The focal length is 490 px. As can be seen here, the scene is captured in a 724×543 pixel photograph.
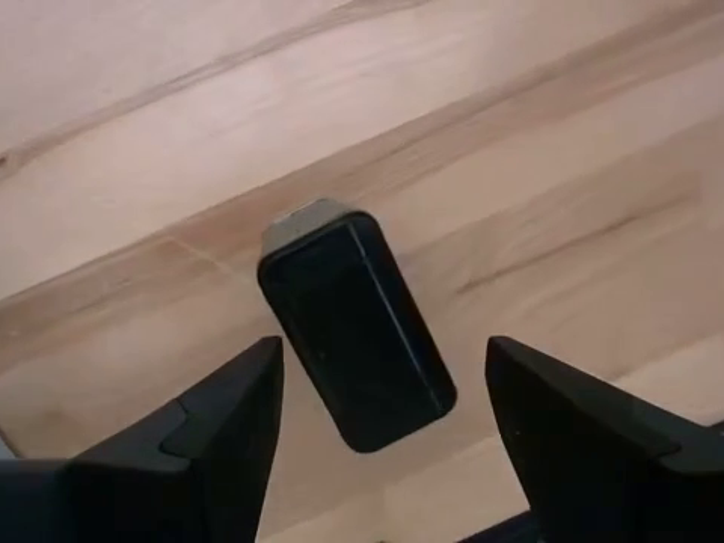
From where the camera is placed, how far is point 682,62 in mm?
205

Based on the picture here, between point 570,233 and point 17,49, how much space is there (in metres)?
0.22

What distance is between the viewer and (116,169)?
0.17m

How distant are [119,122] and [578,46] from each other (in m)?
0.18

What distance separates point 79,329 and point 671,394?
0.26 meters

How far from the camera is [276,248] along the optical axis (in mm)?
118

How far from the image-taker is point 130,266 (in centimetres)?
18.1

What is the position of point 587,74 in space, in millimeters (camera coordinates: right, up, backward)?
(89, 78, -199)

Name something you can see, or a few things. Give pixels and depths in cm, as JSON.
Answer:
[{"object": "black pepper tin", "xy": [355, 332], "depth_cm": 11.7}]

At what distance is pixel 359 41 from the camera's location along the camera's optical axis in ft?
0.59

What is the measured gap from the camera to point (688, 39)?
20.4 cm

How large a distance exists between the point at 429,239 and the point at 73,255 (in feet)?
0.45

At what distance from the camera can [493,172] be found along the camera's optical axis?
0.655 ft

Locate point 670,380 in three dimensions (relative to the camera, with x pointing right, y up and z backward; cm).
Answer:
(14.4, -5.1, -23.4)

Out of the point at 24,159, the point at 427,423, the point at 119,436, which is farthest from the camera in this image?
the point at 24,159

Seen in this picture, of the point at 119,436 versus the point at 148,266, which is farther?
the point at 148,266

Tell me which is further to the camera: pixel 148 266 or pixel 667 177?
pixel 667 177

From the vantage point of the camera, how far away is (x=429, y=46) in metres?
0.19
